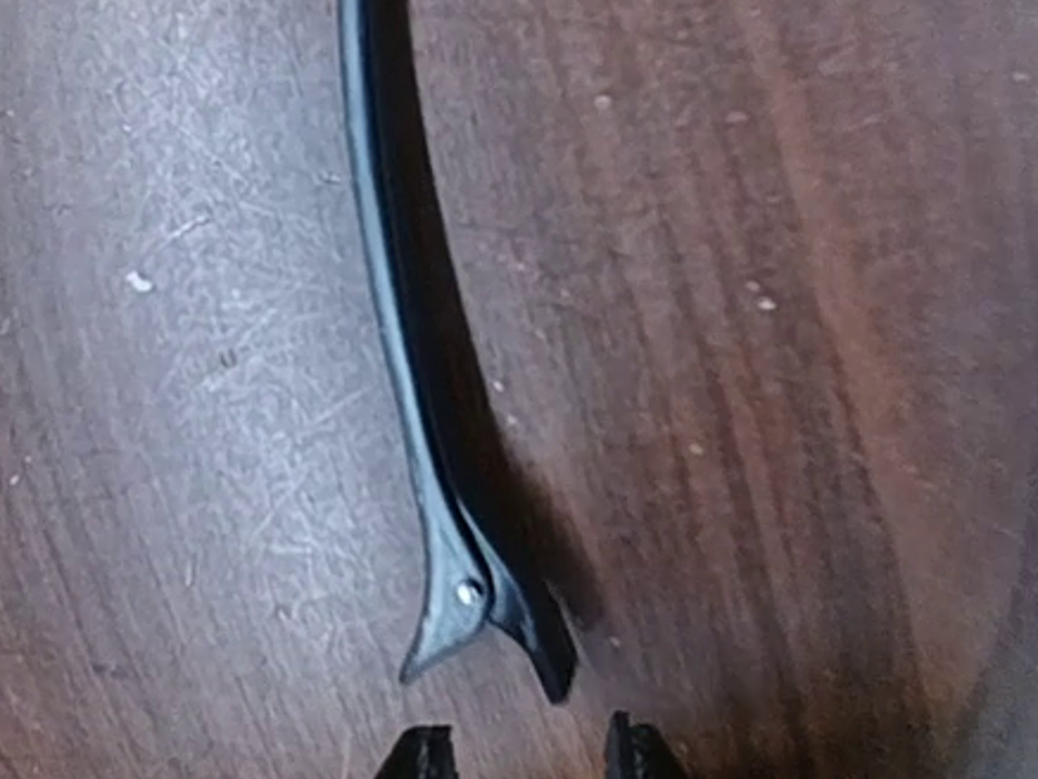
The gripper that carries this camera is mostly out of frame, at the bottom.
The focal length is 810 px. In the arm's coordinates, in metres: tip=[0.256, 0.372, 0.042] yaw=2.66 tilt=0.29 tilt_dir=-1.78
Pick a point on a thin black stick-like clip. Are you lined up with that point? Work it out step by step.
Thin black stick-like clip: pixel (480, 583)
Spot straight below the gripper: (540, 660)
Offset right in the image ≈ -0.009 m
Offset up in the image ≈ 0.013 m
Image right, in the arm's axes = (cos(yaw), sin(yaw)) = (cos(2.66), sin(2.66)) = (-0.886, 0.463)
Image up, in the arm's axes = (-sin(yaw), cos(yaw)) = (-0.463, -0.886)
Move = offset right × image right + offset up × image up = -0.009 × (-0.886, 0.463) + 0.013 × (-0.463, -0.886) = (0.002, -0.016) m
New position = tip + move = (0.256, 0.372) + (0.002, -0.016) = (0.258, 0.356) m
Distance to move = √(0.002² + (-0.016)²) = 0.016 m
Lined up (within 0.02 m)? 0.016 < 0.02, so yes
